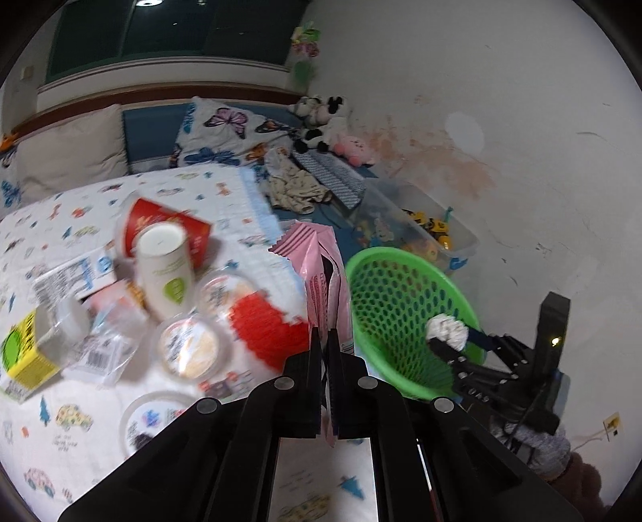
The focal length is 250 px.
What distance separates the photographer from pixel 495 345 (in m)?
0.232

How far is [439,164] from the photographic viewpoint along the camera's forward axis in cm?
87.3

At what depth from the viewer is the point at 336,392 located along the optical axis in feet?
0.260

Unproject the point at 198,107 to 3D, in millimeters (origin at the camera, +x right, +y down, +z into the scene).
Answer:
(-556, -754, 836)

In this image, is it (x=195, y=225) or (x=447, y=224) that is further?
(x=447, y=224)

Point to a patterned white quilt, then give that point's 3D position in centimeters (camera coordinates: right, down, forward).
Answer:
(201, 193), at (-22.2, -14.9, 40.7)

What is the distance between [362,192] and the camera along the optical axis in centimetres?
97.1

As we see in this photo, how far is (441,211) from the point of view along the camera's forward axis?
0.909 meters

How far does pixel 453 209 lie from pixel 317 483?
100.3cm

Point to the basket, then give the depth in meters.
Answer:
[397,297], 0.487 meters

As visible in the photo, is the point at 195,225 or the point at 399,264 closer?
the point at 195,225

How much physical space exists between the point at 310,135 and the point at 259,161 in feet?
1.170

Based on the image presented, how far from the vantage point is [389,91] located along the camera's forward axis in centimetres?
94.1

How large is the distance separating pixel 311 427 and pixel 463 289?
3.375 ft

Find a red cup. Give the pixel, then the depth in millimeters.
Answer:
(199, 235), 256 millimeters

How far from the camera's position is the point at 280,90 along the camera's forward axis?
1.374 metres

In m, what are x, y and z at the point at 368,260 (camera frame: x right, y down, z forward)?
(0.078, -0.020, 0.399)

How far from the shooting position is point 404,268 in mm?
444

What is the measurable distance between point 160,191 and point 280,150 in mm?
880

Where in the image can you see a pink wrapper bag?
(321, 277)

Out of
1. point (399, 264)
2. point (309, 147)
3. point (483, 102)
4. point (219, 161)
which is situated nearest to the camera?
point (399, 264)

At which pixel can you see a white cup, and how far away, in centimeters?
(163, 269), 18.8 centimeters
